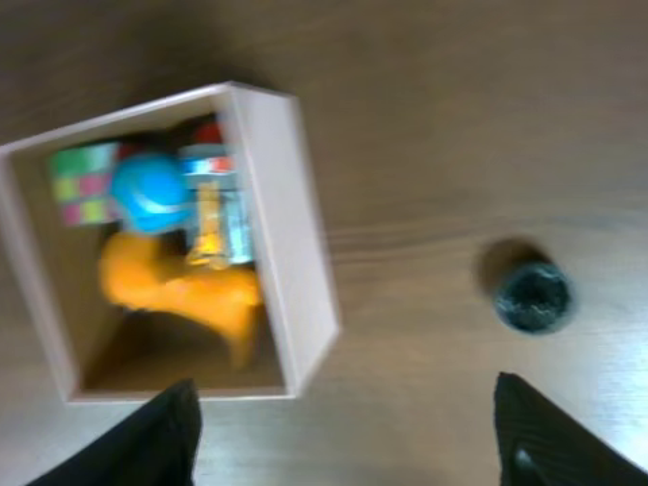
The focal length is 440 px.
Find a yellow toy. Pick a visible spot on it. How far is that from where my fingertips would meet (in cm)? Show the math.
Where the fingertips would meet: at (334, 402), depth ≈ 9.5 cm
Yellow toy: at (151, 282), depth ≈ 32.3 cm
Ahead = object depth - fingertip depth = 32.3 - 9.5 = 22.8 cm
Right of the fingertips ≈ -13.5 cm
Down from the fingertips ≈ -0.4 cm
Straight-line distance = sqrt(ahead^2 + right^2 + down^2) = sqrt(22.8^2 + (-13.5)^2 + (-0.4)^2) = 26.5 cm
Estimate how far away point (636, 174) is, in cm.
27.8
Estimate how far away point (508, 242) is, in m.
0.309
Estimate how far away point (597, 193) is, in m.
0.287
